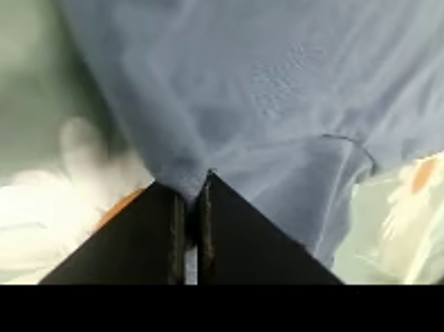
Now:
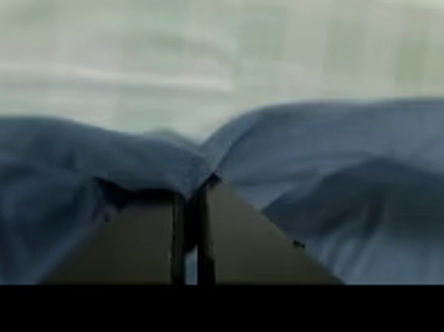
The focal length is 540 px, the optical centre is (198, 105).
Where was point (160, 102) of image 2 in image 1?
out of view
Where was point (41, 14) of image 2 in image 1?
out of view
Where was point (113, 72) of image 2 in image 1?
out of view
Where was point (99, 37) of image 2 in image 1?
out of view
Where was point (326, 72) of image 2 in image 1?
out of view
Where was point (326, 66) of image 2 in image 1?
out of view
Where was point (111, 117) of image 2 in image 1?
out of view
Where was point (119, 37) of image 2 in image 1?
out of view
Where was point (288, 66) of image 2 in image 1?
out of view
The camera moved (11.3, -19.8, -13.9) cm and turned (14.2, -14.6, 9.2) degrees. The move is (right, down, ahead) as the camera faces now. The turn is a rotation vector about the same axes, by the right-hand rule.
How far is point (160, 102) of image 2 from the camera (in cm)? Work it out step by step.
Same point in image 1: out of view, so can't triangulate
Depth by eye ≈ 30.5 cm
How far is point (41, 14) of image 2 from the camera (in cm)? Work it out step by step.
Same point in image 1: out of view, so can't triangulate
Depth by eye ≈ 26.2 cm
